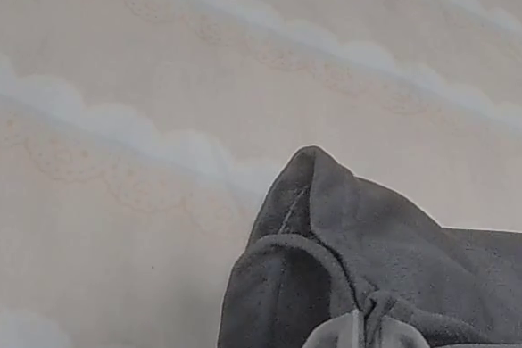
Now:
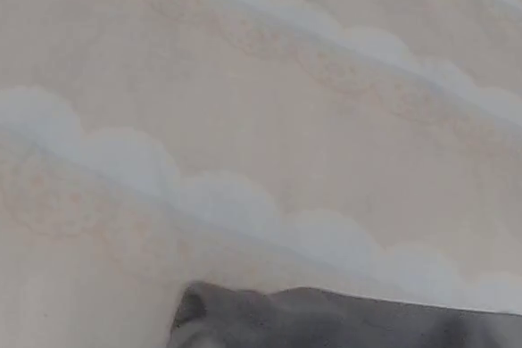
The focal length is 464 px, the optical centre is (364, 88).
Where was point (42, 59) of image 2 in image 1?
[118, 80]
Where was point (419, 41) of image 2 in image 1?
[400, 49]
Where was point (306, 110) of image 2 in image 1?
[319, 109]
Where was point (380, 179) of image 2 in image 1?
[377, 158]
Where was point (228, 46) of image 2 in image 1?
[257, 63]
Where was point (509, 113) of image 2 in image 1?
[473, 103]
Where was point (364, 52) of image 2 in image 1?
[359, 61]
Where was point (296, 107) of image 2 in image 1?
[312, 107]
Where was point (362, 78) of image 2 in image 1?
[359, 82]
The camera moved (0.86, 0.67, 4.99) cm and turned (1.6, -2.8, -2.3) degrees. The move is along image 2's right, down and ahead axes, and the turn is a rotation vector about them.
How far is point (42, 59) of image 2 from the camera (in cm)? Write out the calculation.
Same point in image 1: (118, 80)
Lens distortion: too large to triangulate
Depth ≈ 11.9 cm
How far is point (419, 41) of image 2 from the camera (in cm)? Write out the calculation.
Same point in image 1: (400, 49)
Lens distortion: small
With the camera's turn undone = (400, 49) rotated by (-1.6, 2.8, 2.3) degrees = (424, 64)
Shift in y = 64 − 41 = 23 px
Pixels from centre = 64 − 88 = -24 px
Depth = (focal length × move down − pixels from centre × move ahead) / shift = (464 × 0.67 − (-24) × 4.99) / 23 = (310.88 − (-119.76)) / 23 = 430.64 / 23 = 18.7 cm
